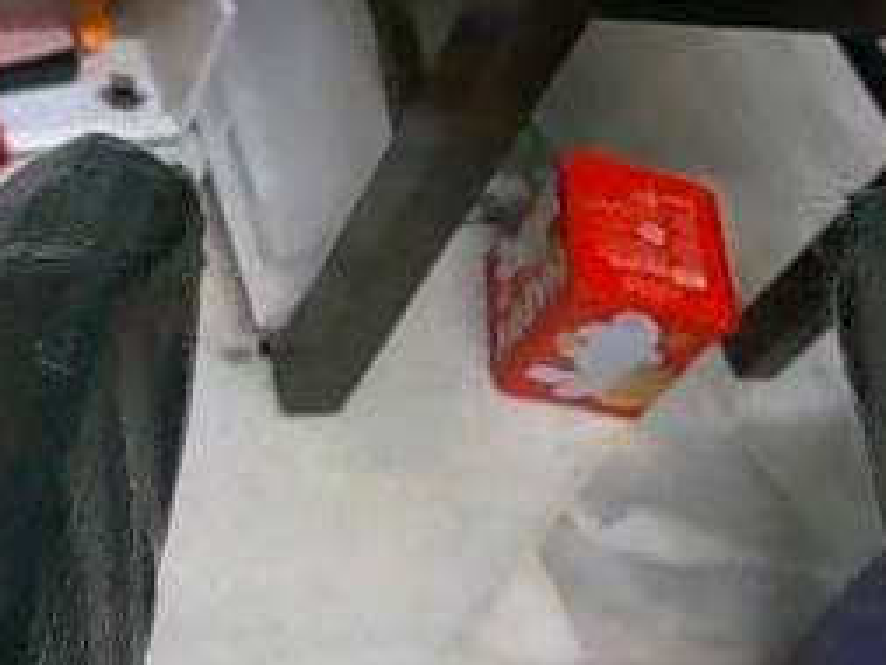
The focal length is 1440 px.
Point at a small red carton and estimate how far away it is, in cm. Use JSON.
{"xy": [611, 278], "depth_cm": 87.1}
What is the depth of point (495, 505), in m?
0.89
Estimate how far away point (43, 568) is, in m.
0.06
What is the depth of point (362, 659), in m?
0.80
